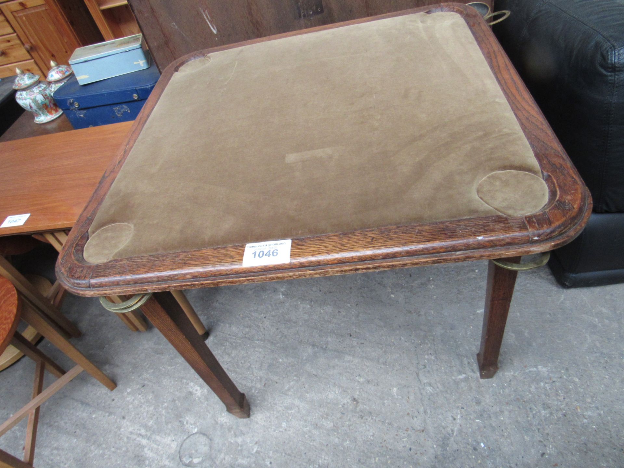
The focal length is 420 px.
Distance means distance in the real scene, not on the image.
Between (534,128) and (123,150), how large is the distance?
922 mm

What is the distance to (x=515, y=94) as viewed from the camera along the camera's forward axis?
0.90m

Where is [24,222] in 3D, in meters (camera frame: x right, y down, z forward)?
(-0.88, -0.03, 1.29)

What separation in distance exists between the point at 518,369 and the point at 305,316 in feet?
2.45

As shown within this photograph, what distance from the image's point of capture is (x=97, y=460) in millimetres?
1352

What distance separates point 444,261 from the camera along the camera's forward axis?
0.67 meters

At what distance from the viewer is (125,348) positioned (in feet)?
5.42

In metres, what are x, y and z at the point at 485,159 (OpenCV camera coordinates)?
(0.32, -0.13, 0.76)

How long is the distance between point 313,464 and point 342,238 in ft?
2.80

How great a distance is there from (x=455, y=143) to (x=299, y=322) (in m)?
1.00

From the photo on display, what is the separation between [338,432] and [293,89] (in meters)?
1.01

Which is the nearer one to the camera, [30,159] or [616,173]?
[616,173]

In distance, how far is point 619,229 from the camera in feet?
4.07

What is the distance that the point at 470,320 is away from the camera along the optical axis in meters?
1.46

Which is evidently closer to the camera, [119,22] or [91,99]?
[91,99]

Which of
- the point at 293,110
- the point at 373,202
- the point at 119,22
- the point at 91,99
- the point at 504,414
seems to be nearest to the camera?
the point at 373,202

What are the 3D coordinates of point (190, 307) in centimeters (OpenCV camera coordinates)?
(-43, 26, 149)

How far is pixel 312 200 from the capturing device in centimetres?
77

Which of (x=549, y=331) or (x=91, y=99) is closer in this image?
(x=549, y=331)

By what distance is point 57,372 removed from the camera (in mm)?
1551

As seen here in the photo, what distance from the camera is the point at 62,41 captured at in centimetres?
304

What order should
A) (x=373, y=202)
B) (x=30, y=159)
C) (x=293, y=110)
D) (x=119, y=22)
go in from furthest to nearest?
1. (x=119, y=22)
2. (x=30, y=159)
3. (x=293, y=110)
4. (x=373, y=202)

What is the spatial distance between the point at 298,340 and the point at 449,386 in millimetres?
541
